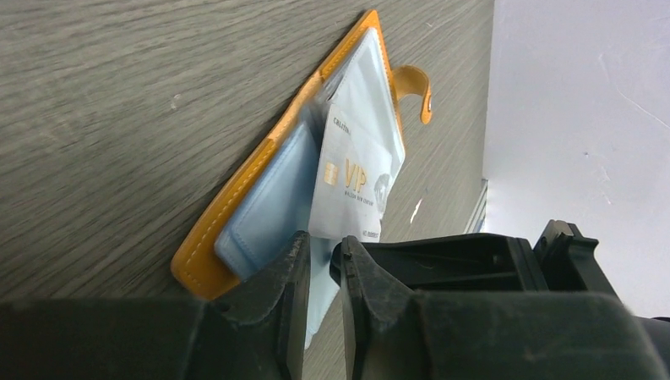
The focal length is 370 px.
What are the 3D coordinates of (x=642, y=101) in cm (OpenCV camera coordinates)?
(37.4, -10.8, 44.7)

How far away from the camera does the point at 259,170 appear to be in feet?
0.443

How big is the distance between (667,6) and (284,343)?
0.533 metres

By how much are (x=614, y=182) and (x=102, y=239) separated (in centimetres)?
61.9

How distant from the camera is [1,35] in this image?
0.070 meters

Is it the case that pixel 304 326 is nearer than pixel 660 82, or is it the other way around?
pixel 304 326

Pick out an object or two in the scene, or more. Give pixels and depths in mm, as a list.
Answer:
- white credit card (352, 175): 180 mm
- orange wallet (220, 221): 122 mm

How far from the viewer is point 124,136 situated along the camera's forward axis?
94 millimetres

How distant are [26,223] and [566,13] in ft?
1.762

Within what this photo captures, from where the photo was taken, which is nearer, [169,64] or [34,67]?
[34,67]

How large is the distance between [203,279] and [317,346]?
107 mm

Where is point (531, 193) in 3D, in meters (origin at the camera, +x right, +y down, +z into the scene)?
(0.314, 0.006, 0.586)

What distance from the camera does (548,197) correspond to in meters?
0.575

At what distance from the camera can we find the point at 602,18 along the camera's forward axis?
42.1cm

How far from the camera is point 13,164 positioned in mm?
75

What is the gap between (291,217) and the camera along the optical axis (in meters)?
0.153

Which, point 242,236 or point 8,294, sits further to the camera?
point 242,236

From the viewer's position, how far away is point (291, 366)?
0.082 metres
